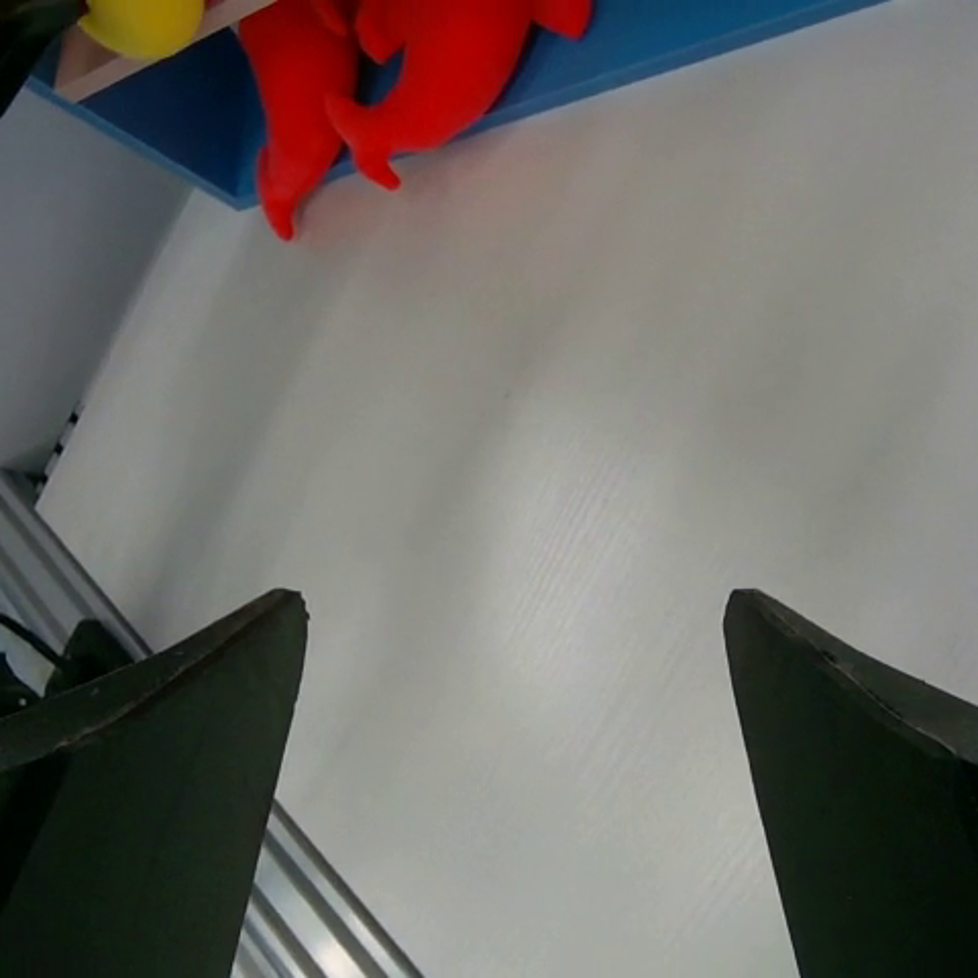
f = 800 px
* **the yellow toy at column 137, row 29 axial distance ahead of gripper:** 0.32 m
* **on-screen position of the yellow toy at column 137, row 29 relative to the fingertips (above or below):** above
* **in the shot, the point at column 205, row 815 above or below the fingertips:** below
